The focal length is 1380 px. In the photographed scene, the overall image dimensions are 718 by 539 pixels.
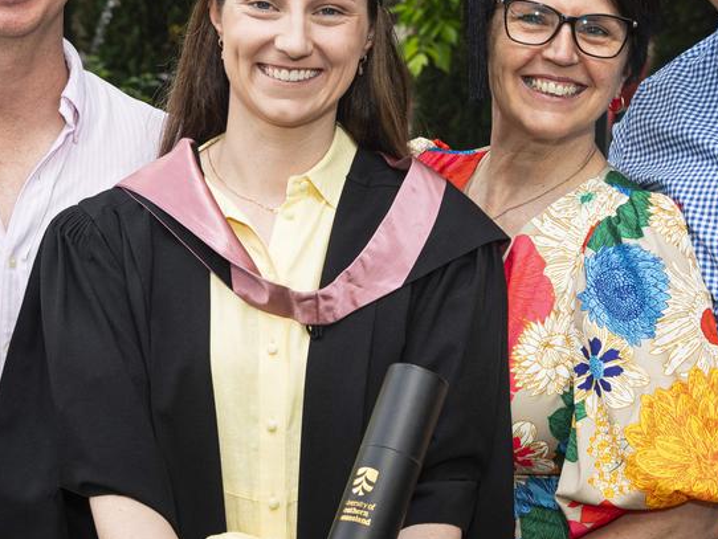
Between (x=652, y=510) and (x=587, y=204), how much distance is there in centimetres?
55

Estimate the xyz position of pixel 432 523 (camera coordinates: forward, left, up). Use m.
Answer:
(2.14, -0.11, -0.39)

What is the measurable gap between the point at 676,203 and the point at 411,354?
700 millimetres

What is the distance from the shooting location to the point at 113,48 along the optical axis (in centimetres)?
972

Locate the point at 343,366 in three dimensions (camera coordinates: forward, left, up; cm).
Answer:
(213, 2, -15)

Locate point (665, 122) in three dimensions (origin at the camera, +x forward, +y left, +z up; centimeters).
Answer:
(277, -63, 30)

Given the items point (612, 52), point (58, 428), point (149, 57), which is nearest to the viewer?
point (58, 428)

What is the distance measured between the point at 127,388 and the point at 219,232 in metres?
0.28

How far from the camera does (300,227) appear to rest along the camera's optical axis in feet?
7.39

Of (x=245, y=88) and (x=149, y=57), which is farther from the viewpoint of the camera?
(x=149, y=57)

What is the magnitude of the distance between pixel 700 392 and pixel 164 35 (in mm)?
8174

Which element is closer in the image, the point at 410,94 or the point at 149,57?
the point at 410,94

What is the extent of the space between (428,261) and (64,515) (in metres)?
0.69

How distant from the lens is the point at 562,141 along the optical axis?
8.46ft

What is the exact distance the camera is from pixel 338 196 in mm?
2290

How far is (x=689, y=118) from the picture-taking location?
273 centimetres

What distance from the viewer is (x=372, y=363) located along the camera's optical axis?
7.07 ft

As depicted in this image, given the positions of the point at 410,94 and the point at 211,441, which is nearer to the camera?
the point at 211,441

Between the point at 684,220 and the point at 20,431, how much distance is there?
1.21 m

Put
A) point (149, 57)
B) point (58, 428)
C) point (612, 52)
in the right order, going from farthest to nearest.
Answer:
1. point (149, 57)
2. point (612, 52)
3. point (58, 428)

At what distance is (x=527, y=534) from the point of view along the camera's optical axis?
95.4 inches

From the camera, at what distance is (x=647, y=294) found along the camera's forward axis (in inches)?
90.4

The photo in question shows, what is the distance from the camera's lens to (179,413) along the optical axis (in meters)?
2.13
